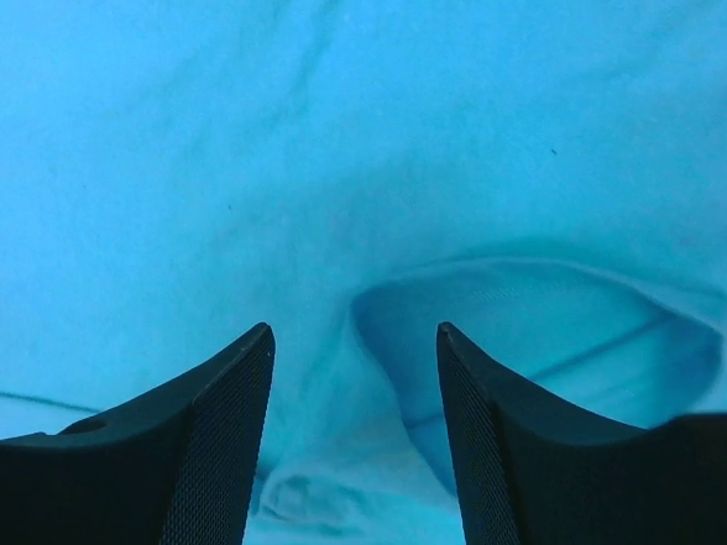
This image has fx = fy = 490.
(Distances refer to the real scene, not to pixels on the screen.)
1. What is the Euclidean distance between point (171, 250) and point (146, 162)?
3.8 cm
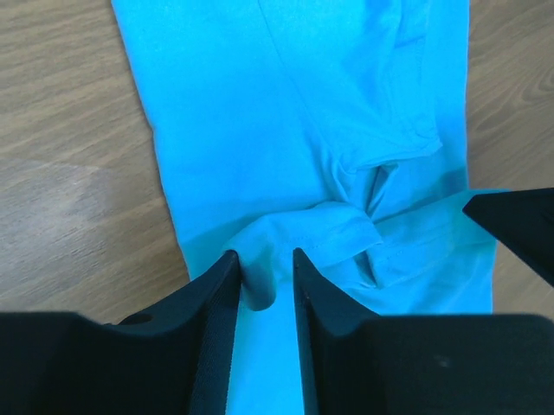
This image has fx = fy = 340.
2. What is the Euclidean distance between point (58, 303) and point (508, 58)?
34.2 cm
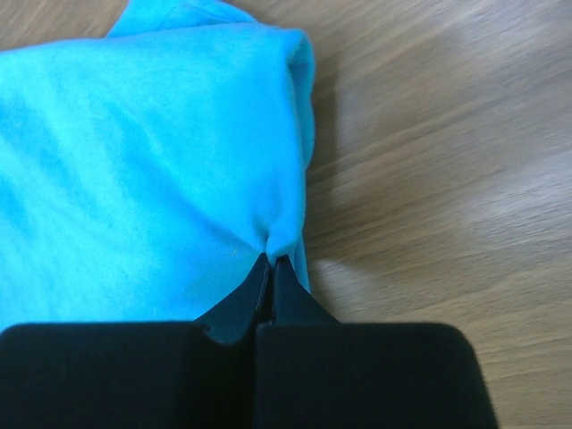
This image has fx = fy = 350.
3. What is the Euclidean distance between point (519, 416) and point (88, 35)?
25.0 cm
